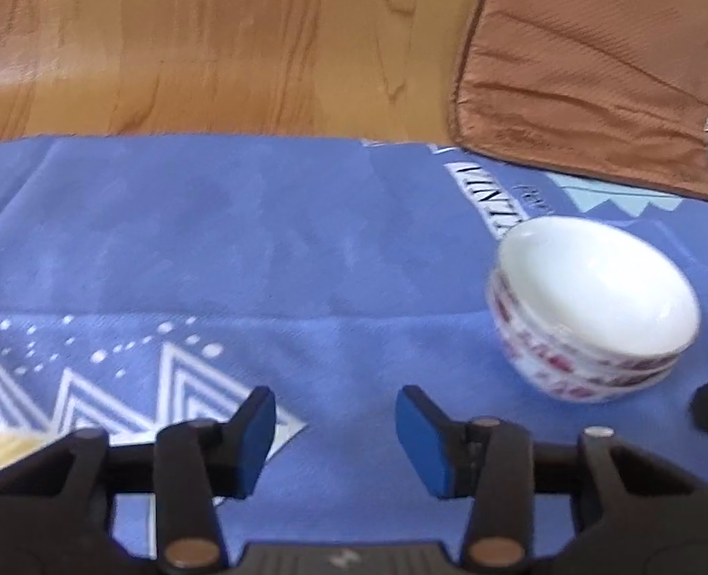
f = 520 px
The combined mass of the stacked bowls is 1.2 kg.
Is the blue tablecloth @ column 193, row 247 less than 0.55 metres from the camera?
yes
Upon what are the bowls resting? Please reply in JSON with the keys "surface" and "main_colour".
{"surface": "patterned cloth", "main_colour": "blue"}
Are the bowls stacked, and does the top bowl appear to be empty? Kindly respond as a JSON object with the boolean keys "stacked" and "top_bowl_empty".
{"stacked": true, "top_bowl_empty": true}
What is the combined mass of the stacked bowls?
1.2 kg
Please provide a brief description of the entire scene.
A small stack of white bowls with reddish floral decoration rests on a blue patterned cloth. A brown fabric item lies in the upper right corner, and a wooden surface is visible along the top. The dark jaws of a gripper with blue tips extend into view from the bottom.
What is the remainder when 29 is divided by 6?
The remainder when 29 is divided by 6 is 5.
